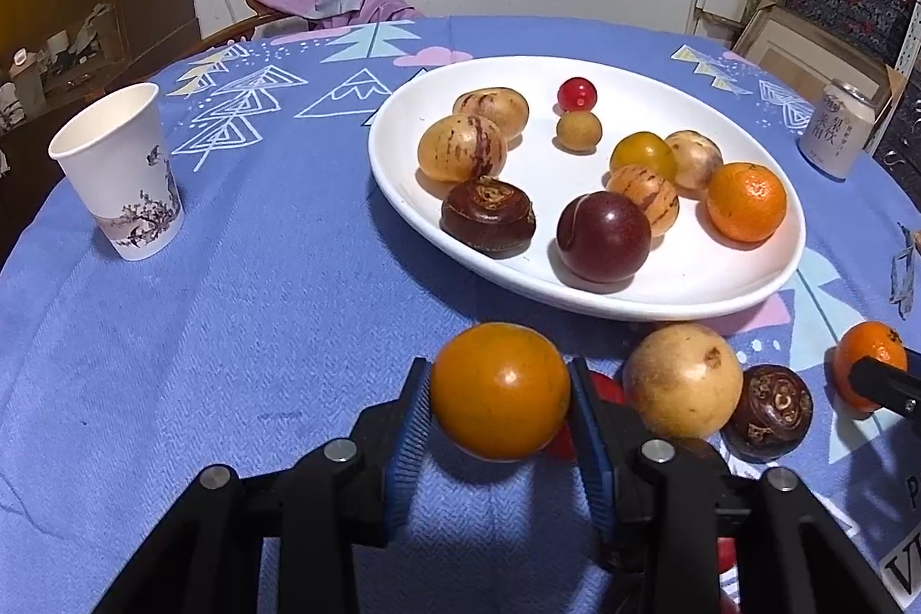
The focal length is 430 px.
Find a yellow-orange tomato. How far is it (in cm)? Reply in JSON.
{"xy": [498, 379], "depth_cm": 9.9}
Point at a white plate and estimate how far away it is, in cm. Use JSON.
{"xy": [698, 274], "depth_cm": 19.9}
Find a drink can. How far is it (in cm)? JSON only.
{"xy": [840, 127], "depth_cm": 28.7}
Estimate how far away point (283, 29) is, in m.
1.006
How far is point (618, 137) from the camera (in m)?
0.287
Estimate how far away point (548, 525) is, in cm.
12.3
